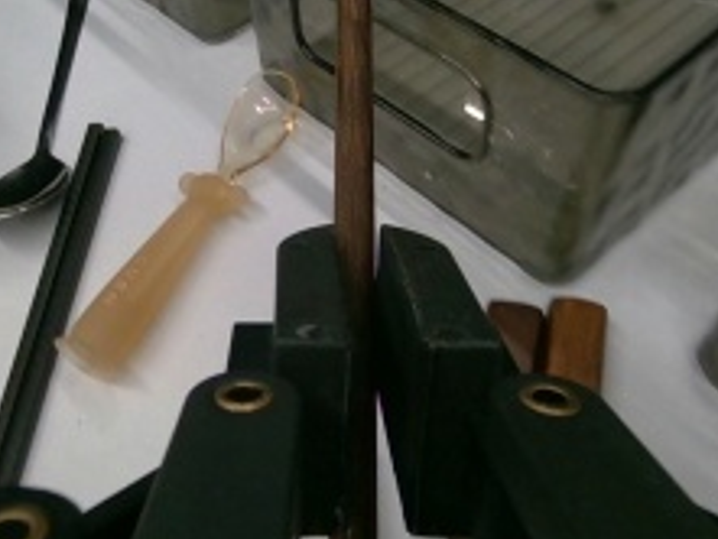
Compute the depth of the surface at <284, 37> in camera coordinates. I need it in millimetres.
248
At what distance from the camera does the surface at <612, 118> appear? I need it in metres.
0.167
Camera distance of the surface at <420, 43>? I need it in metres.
0.195
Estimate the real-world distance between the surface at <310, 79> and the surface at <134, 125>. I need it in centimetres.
7.6
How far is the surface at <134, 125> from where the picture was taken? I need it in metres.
0.274
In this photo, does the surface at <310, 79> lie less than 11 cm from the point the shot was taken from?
No.
